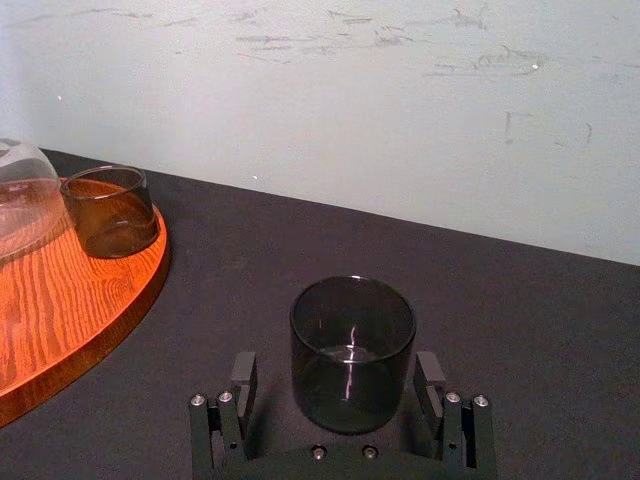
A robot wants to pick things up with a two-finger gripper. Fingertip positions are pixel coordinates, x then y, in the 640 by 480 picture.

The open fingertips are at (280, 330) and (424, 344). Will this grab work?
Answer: Yes

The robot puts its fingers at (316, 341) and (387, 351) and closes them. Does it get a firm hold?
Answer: No

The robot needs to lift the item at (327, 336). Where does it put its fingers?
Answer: [[273, 345], [429, 360]]

